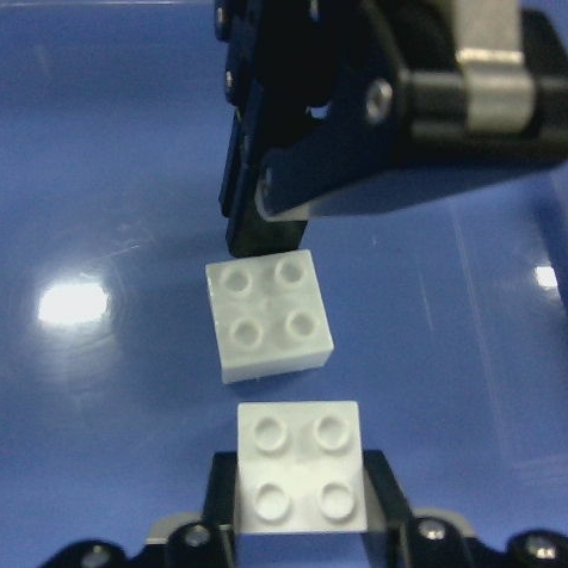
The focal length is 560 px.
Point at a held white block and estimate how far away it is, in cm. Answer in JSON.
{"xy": [301, 480], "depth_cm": 13.8}
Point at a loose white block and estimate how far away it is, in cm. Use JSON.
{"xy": [267, 314], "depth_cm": 15.6}
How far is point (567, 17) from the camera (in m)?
0.201
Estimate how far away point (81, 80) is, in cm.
21.1
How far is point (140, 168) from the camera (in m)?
0.198
